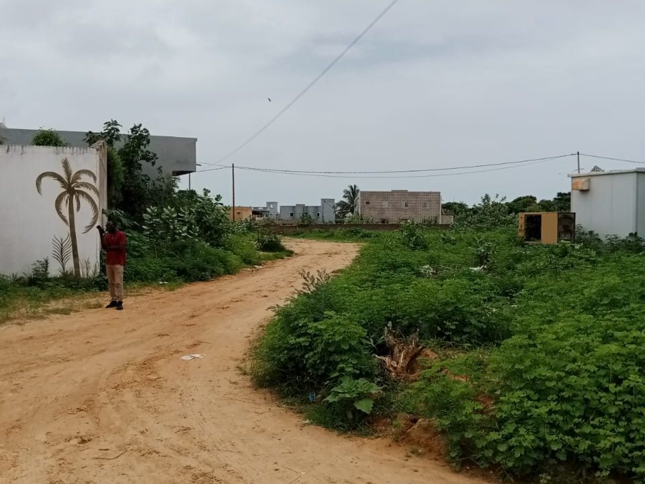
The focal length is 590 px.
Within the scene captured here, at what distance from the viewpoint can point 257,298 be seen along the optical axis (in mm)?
12320

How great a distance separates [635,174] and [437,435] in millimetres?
14670

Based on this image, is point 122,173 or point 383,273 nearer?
point 383,273

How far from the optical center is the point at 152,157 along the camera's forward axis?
65.7 feet

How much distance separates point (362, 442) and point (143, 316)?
6.08 metres

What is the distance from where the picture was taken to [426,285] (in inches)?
324

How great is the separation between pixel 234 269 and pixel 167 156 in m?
7.25

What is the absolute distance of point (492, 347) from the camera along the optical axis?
21.6 feet

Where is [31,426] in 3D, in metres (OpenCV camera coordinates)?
(-2.54, 1.61, 5.16)

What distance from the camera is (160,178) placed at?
2022cm

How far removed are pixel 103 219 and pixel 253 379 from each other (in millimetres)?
9360

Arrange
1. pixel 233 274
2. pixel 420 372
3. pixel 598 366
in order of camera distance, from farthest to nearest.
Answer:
1. pixel 233 274
2. pixel 420 372
3. pixel 598 366

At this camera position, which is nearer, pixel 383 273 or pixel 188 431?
pixel 188 431

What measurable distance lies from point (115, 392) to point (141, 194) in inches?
536

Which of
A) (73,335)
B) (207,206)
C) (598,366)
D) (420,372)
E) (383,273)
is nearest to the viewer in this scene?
(598,366)

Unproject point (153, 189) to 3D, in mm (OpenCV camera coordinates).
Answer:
(-5584, -1743, 19484)

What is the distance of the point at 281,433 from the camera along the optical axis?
5207 mm

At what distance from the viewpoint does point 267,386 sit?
6453 millimetres

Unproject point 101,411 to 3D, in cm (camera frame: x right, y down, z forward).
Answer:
(-208, 160, 555)

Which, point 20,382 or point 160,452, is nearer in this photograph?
point 160,452

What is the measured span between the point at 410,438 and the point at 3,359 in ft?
17.0

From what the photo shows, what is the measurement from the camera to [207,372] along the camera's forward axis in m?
6.97

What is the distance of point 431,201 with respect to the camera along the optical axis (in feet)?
187
